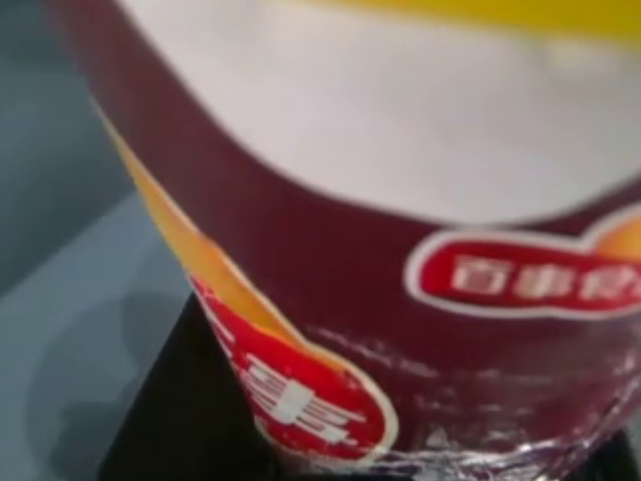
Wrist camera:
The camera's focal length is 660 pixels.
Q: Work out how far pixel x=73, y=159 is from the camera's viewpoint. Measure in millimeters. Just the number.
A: 303
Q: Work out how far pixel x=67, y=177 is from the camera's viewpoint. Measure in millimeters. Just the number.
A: 296
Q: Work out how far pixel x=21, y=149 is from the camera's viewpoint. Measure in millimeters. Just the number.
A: 306
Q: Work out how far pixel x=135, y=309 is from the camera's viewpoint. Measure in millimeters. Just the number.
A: 260
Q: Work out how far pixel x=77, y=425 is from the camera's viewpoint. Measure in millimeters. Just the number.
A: 234
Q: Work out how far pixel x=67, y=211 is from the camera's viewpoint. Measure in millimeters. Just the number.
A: 285
